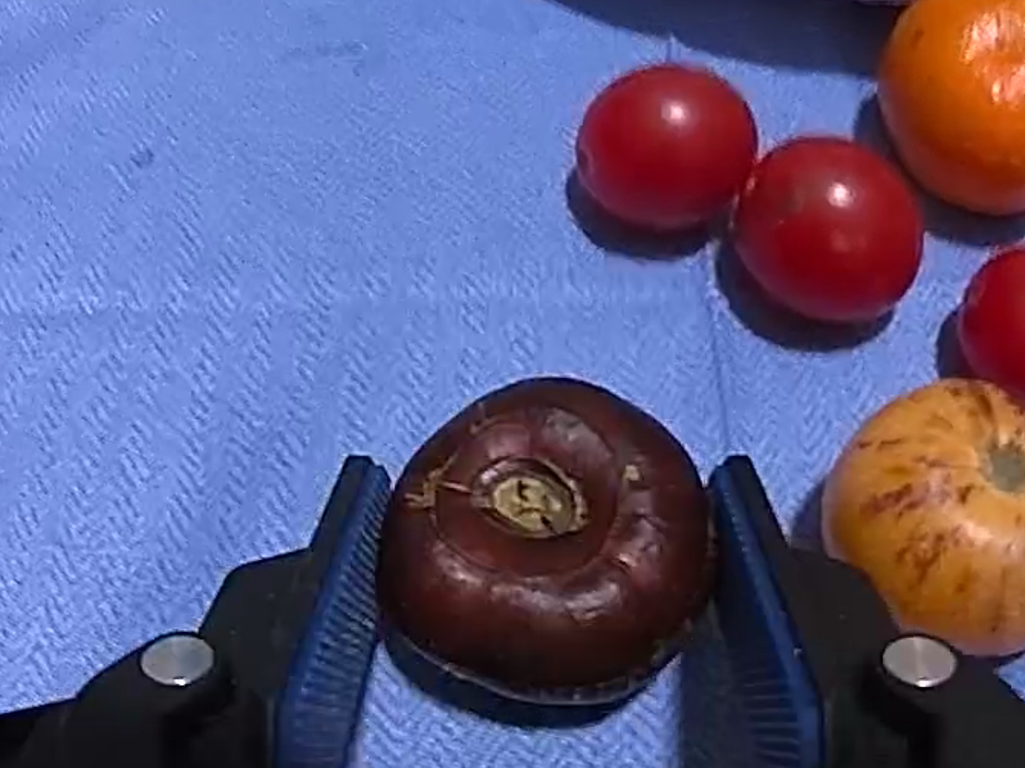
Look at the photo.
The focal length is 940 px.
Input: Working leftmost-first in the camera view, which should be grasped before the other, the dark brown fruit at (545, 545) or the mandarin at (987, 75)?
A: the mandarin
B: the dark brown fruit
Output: B: the dark brown fruit
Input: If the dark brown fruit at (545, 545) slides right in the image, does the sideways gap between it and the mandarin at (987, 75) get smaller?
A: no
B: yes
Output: B: yes
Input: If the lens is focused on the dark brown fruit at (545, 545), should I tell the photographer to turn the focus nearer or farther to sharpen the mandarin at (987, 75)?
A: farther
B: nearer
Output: A: farther
